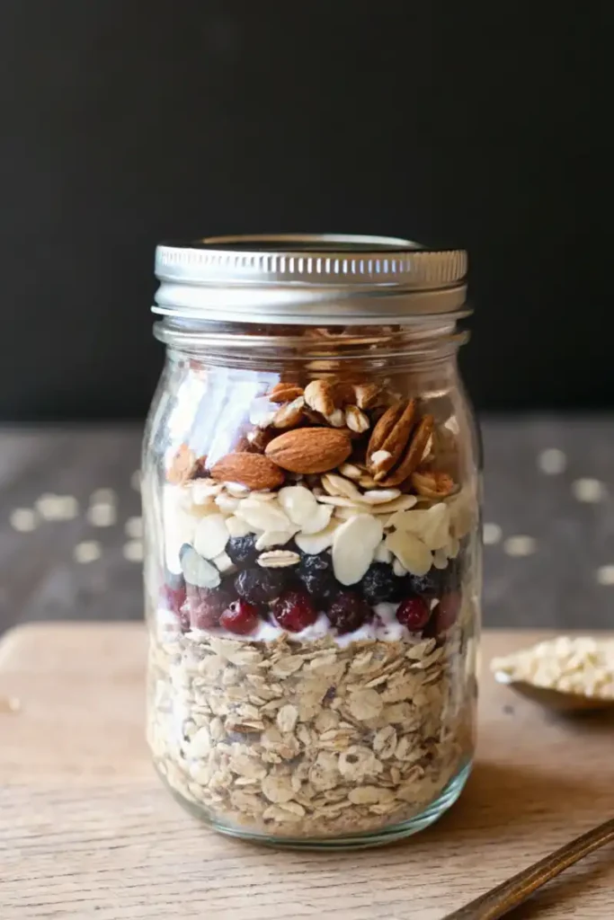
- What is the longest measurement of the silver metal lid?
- 0.073 m, roughly.
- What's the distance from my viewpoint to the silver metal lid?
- I'd estimate 0.346 m.
